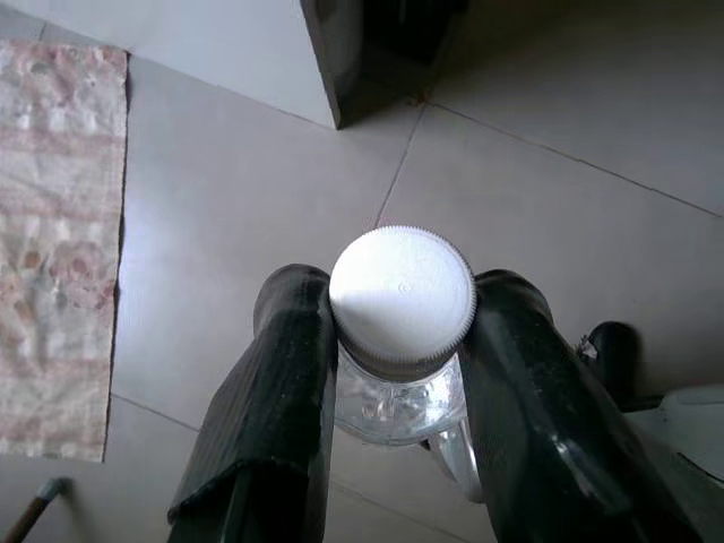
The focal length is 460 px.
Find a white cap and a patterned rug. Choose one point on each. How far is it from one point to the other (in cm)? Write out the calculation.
White cap: pixel (401, 285), depth ≈ 8.4 cm
Patterned rug: pixel (61, 91), depth ≈ 68.8 cm
Gap in the image plane ≈ 54.1 cm
Depth gap = 68.8 − 8.4 = 60.4 cm
Distance = √(gap in the image plane² + depth gap²) = √(54.1² + 60.4²) = 81.1 cm
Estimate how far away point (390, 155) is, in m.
0.659
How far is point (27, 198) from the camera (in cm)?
69.2
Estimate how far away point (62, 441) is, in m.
0.691
